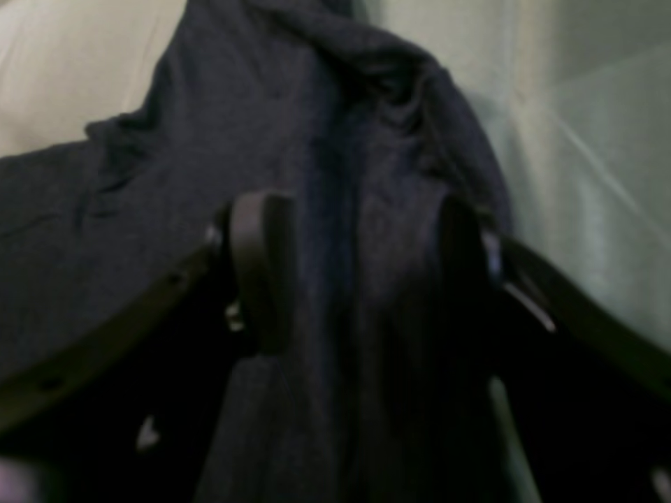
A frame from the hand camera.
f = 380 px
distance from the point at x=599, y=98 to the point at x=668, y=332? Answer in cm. 9.0 cm
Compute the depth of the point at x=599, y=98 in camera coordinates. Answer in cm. 14.0 cm
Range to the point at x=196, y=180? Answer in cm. 20.3 cm
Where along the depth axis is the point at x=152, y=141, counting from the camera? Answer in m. 0.231 m
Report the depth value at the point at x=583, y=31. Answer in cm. 15.0 cm
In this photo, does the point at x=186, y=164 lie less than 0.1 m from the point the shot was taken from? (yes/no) no
